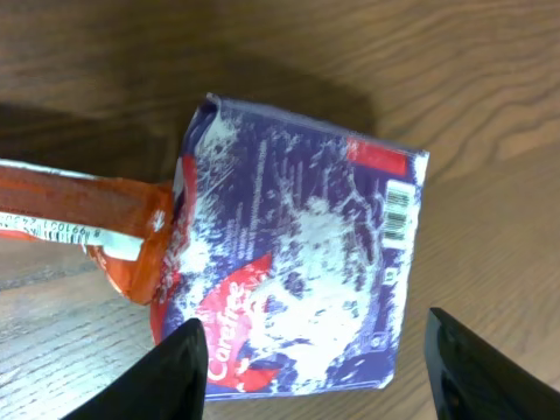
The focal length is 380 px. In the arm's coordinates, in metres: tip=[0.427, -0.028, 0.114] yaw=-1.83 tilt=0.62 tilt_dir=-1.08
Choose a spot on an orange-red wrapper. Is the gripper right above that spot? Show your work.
Orange-red wrapper: at (41, 210)
Spot straight below the gripper: (235, 294)
Error right in the picture ≈ -0.065 m
Error up in the picture ≈ 0.032 m
Picture right, in the arm's axes = (cos(yaw), sin(yaw)) = (cos(-1.83), sin(-1.83)) = (-0.256, -0.967)
Picture up, in the arm's axes = (-sin(yaw), cos(yaw)) = (0.967, -0.256)
Move = error right * picture right + error up * picture up = -0.065 * (-0.256, -0.967) + 0.032 * (0.967, -0.256) = (0.048, 0.055) m
New position = tip + move = (0.427, -0.028) + (0.048, 0.055) = (0.475, 0.027) m
Length of the move = sqrt(0.048^2 + 0.055^2) = 0.073 m
Lined up (within 0.02 m)? 0.073 >= 0.02, so no
